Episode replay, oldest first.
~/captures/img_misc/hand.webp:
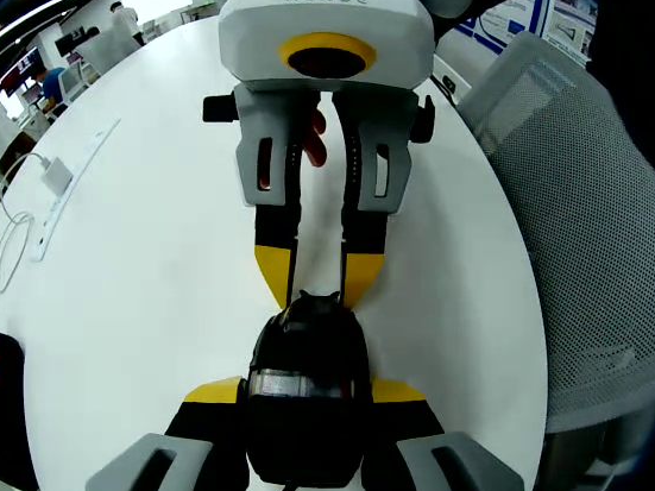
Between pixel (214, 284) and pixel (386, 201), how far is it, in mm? 133 mm or so.
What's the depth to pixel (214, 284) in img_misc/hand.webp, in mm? I'd estimate 173 mm.
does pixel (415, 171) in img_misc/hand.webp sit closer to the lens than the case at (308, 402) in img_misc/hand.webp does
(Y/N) N
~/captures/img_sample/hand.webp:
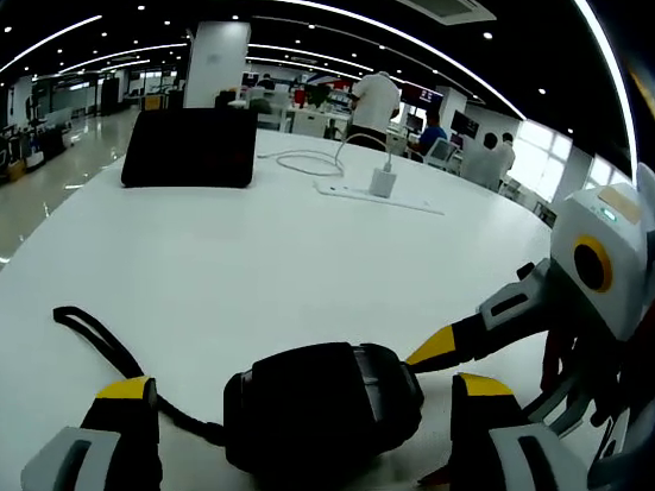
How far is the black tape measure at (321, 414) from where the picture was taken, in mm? Around 60 mm.
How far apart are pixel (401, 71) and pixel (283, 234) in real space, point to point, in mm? I'd say 7118 mm.
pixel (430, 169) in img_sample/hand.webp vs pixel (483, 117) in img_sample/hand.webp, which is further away Pixel (483, 117) in img_sample/hand.webp.
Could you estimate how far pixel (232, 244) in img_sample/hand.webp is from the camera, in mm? The camera is 257 mm from pixel (232, 244) in img_sample/hand.webp.
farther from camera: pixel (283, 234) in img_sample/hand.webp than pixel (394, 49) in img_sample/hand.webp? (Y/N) N
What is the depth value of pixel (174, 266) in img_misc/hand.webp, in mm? About 178 mm.
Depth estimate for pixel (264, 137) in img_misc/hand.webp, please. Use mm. Approximately 113 mm.
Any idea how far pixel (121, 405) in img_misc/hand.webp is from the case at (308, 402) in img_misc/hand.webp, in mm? Roughly 180 mm.
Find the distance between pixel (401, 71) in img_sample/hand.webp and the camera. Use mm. Looks like 5336 mm.
